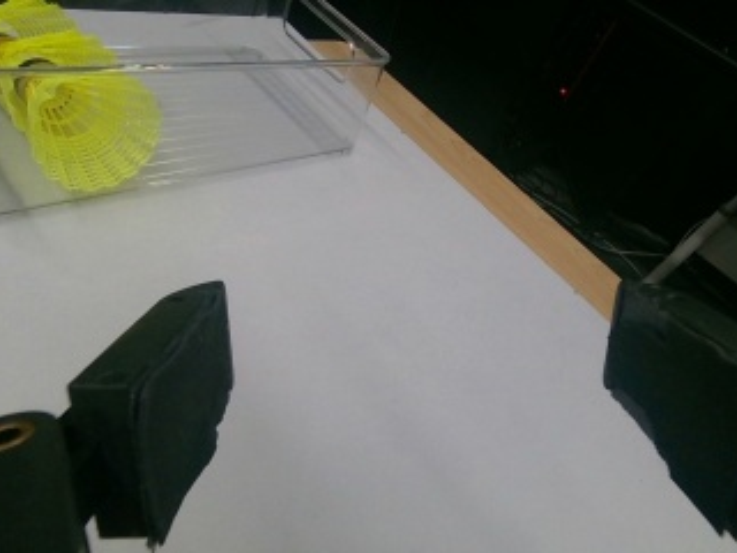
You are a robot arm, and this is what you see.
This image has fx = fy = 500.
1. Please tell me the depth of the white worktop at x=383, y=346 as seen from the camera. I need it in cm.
Approximately 27.1 cm.
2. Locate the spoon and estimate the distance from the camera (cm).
Not in this picture.
